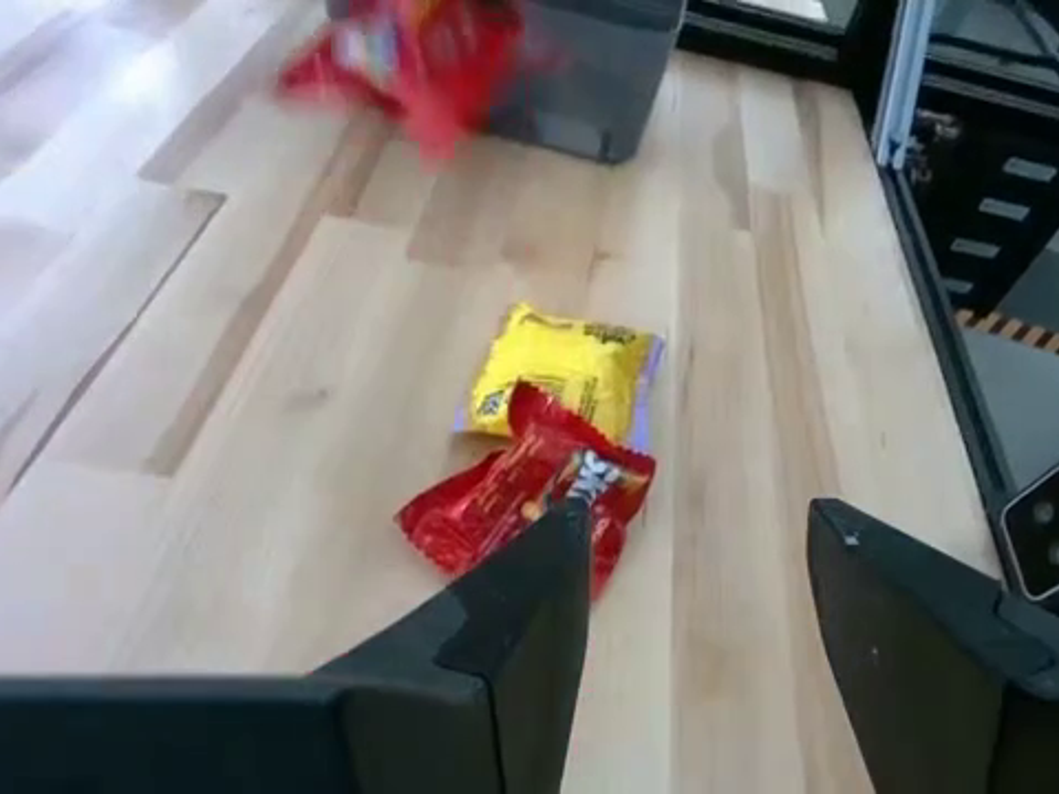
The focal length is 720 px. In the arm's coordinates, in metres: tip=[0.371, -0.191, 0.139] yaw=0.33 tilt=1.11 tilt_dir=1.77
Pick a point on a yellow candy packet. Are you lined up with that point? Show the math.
Yellow candy packet: pixel (583, 360)
Where the gripper would land if lowered straight down: (549, 779)
Error right in the image ≈ -0.003 m
Error up in the image ≈ 0.151 m
Image right, in the arm's axes = (cos(yaw), sin(yaw)) = (cos(0.33), sin(0.33)) = (0.946, 0.324)
Image up, in the arm's axes = (-sin(yaw), cos(yaw)) = (-0.324, 0.946)
Move = error right · image right + error up · image up = -0.003 · (0.946, 0.324) + 0.151 · (-0.324, 0.946) = (-0.052, 0.142) m
New position = tip + move = (0.371, -0.191) + (-0.052, 0.142) = (0.319, -0.049) m
Distance to move = √((-0.052)² + 0.142²) = 0.151 m
Lined up (within 0.02 m)? 0.151 ≥ 0.02, so no
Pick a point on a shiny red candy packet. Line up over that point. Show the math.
Shiny red candy packet: pixel (471, 514)
Where the gripper would land if lowered straight down: (549, 779)
Error right in the image ≈ -0.036 m
Error up in the image ≈ 0.078 m
Image right, in the arm's axes = (cos(yaw), sin(yaw)) = (cos(0.33), sin(0.33)) = (0.946, 0.324)
Image up, in the arm's axes = (-sin(yaw), cos(yaw)) = (-0.324, 0.946)
Move = error right · image right + error up · image up = -0.036 · (0.946, 0.324) + 0.078 · (-0.324, 0.946) = (-0.059, 0.062) m
New position = tip + move = (0.371, -0.191) + (-0.059, 0.062) = (0.312, -0.129) m
Distance to move = √((-0.059)² + 0.062²) = 0.086 m
Lined up already (within 0.02 m)? 0.086 ≥ 0.02, so no
